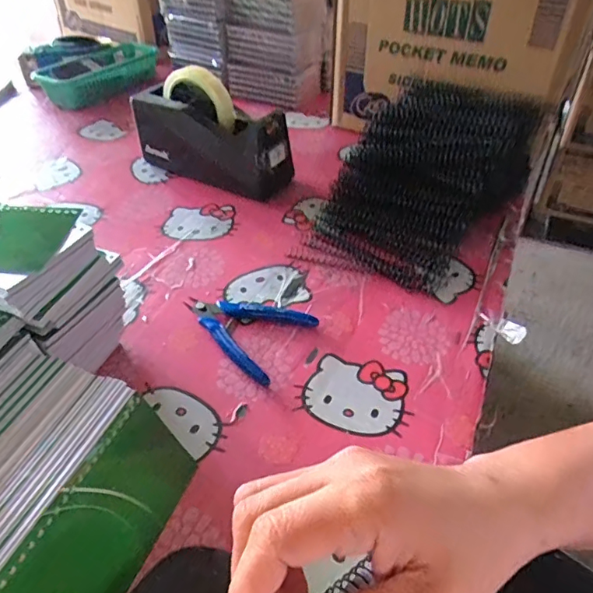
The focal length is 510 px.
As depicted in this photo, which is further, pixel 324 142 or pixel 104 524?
pixel 324 142

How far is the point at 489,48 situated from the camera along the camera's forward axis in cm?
73.2

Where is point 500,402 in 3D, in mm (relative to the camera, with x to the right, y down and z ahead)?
(571, 297, 1412)

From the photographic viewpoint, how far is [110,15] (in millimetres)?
997

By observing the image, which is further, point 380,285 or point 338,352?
point 380,285

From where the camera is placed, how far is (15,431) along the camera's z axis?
11.81 inches

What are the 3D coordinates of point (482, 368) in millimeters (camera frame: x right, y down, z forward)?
(157, 61, 428)

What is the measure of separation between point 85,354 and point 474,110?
1.556ft

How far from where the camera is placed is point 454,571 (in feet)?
0.567

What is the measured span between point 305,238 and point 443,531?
1.340ft

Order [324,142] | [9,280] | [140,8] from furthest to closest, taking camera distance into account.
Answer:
1. [140,8]
2. [324,142]
3. [9,280]

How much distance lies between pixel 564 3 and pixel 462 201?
24.0cm

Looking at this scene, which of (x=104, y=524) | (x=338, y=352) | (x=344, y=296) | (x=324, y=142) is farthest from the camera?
(x=324, y=142)

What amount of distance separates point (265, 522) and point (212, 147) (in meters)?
0.514

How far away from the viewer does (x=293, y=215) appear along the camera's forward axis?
591 millimetres

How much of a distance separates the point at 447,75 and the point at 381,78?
0.090 meters

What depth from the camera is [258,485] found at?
202mm

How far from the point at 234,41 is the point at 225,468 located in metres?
0.701

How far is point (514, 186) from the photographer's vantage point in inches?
22.53

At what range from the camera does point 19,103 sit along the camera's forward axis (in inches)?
33.58

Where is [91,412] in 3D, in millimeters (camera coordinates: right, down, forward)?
(-126, 72, 311)

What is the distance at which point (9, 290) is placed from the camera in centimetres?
32.6
